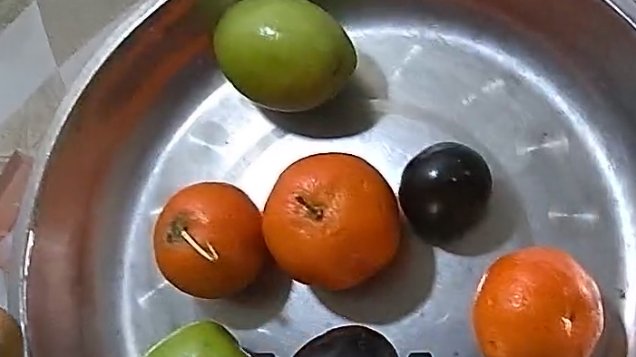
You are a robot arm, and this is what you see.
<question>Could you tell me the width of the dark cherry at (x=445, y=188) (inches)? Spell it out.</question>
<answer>one inch</answer>
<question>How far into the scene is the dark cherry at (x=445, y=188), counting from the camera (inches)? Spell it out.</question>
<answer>six inches</answer>
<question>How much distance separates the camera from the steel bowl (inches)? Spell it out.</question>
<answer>seven inches</answer>
